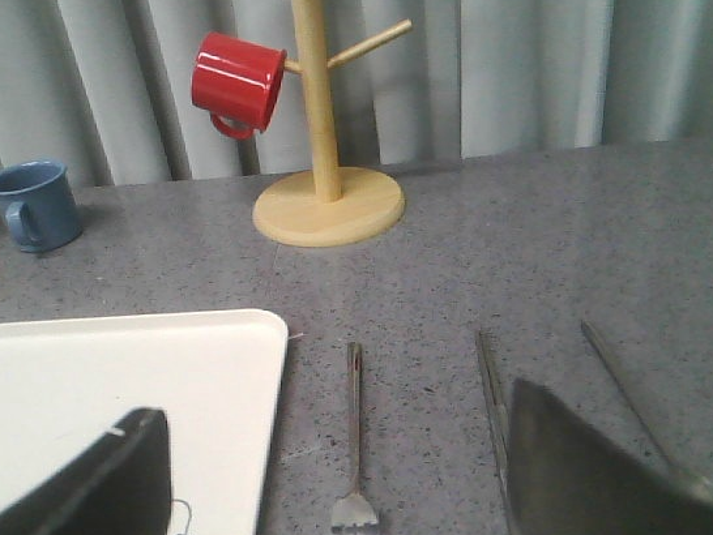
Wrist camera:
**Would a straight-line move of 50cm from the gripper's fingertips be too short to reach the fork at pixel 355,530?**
nope

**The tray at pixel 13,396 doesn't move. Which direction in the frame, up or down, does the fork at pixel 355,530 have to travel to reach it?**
up

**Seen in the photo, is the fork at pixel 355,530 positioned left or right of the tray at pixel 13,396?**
right

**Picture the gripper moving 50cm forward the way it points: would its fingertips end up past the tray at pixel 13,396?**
yep

